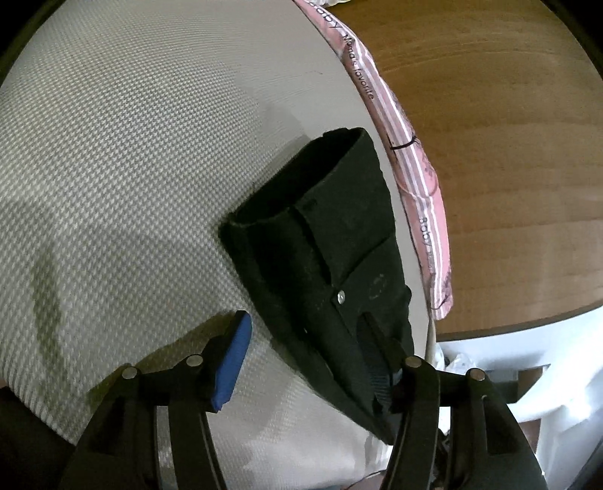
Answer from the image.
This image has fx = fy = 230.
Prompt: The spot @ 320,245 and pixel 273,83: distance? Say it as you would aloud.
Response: one hundred sixty-six millimetres

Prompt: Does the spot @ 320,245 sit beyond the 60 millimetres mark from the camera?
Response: yep

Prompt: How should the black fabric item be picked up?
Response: Pinch a fold of the cloth

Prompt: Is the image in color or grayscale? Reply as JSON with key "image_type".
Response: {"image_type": "color"}

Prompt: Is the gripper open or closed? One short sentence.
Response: The gripper is open.

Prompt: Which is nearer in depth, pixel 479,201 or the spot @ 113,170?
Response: the spot @ 113,170

